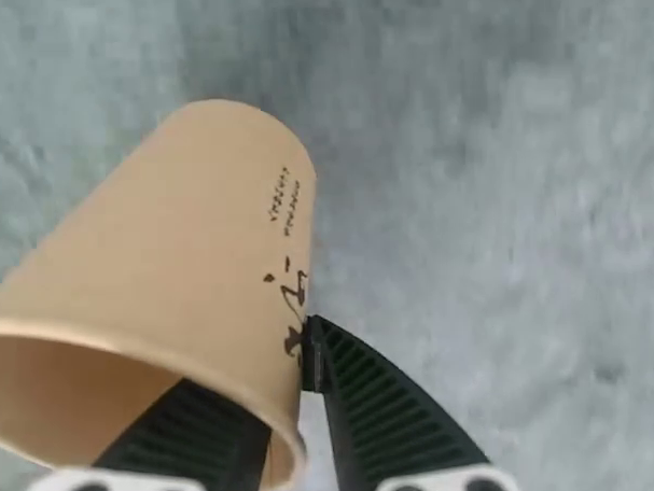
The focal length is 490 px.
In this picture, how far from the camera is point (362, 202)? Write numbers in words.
nineteen centimetres
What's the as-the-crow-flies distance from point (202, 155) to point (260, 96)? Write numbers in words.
six centimetres
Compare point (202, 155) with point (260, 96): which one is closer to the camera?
point (202, 155)
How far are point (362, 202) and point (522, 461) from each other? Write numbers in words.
sixteen centimetres
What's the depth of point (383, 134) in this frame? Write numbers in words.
eighteen centimetres
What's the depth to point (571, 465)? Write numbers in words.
twenty-four centimetres
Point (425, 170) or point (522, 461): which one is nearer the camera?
point (425, 170)
